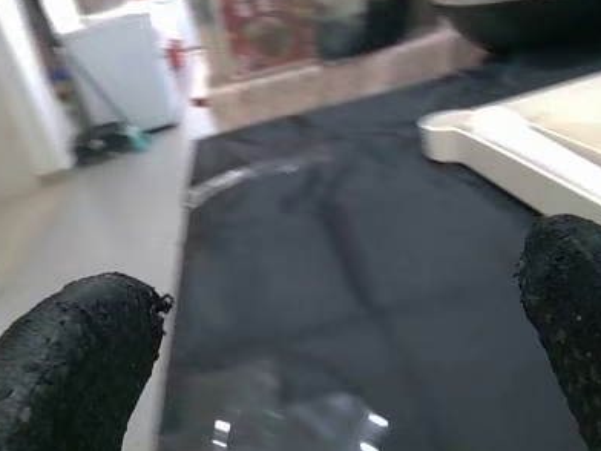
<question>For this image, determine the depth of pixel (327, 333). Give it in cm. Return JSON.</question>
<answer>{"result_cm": 37.7}</answer>
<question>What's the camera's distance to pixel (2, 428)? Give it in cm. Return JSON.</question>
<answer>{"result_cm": 6.1}</answer>
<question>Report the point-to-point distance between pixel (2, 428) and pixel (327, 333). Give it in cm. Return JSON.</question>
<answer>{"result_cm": 32.2}</answer>
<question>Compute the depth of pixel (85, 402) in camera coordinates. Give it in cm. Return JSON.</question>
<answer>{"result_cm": 7.3}</answer>
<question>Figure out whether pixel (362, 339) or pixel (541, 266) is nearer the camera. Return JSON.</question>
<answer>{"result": "pixel (541, 266)"}</answer>
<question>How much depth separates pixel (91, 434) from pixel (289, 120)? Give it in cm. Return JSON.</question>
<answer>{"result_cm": 73.5}</answer>
